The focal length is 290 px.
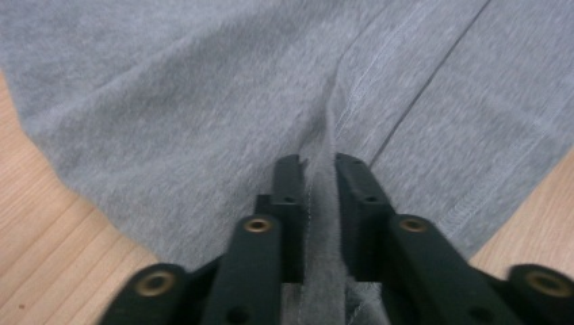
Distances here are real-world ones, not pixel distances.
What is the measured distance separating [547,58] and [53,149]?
0.764ft

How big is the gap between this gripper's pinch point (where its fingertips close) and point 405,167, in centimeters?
4.6

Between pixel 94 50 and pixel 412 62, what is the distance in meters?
0.151

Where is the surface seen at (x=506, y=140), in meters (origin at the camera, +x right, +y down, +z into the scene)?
(0.104, -0.011, 0.138)

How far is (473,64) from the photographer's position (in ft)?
0.507

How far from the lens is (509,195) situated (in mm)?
128

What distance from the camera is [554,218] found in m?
0.125

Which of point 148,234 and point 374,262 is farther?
point 148,234

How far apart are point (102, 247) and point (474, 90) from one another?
193 mm

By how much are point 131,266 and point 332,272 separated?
3.49 inches

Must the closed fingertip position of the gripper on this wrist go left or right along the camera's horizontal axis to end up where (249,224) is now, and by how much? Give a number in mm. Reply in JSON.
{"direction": "left", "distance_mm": 19}

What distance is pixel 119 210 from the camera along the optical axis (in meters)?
0.100

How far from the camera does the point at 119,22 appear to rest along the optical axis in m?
0.136

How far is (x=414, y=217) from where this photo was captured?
2.80 inches

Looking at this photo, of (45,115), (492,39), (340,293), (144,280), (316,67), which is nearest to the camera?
(144,280)

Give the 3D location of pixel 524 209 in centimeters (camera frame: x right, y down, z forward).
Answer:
(10.3, 2.0, 12.7)

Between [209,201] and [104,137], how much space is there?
50 millimetres

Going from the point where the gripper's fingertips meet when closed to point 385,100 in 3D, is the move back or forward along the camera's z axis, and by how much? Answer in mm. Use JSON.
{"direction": "forward", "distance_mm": 30}

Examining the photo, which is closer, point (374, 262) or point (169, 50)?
point (374, 262)

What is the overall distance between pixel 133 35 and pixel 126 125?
0.045 m

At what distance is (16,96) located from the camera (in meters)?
0.112

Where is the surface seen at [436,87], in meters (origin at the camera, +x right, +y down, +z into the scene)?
(0.076, -0.038, 0.150)

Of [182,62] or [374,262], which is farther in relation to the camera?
[182,62]

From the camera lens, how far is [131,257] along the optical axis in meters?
0.126

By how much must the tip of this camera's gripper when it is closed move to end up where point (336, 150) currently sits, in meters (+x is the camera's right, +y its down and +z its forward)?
(0.009, -0.012, 0.001)

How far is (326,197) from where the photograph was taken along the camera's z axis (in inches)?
3.74

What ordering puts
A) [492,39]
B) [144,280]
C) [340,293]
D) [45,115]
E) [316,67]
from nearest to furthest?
[144,280]
[340,293]
[45,115]
[316,67]
[492,39]
